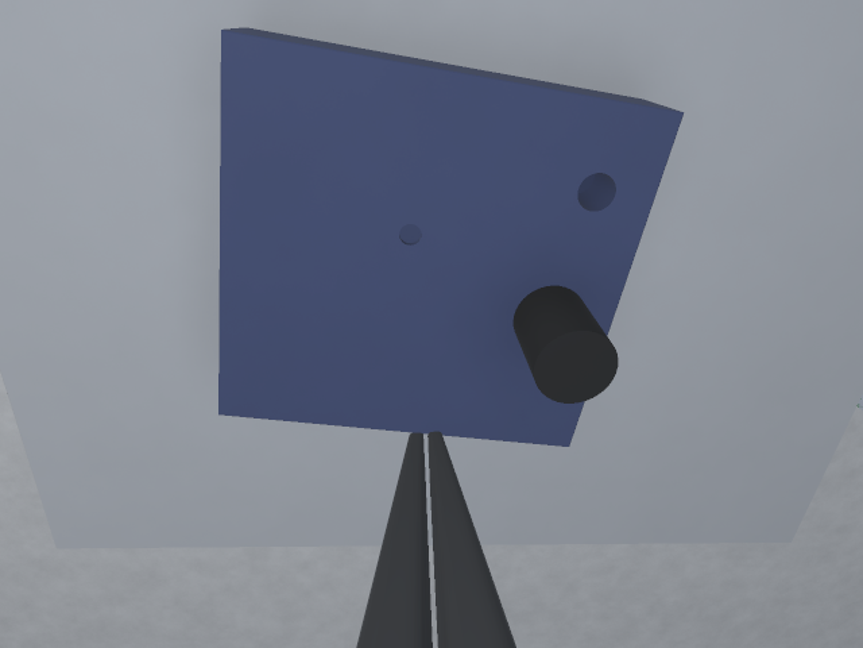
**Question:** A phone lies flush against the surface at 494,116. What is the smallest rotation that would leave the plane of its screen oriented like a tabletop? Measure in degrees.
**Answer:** 0

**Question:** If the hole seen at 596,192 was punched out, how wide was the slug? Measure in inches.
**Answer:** 0.7

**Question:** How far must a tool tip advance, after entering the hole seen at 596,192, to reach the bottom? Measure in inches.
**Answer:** 1.2

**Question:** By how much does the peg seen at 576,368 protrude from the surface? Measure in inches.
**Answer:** 1.8

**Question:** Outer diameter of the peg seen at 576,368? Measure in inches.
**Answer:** 1.5

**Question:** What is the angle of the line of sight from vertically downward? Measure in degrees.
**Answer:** 28

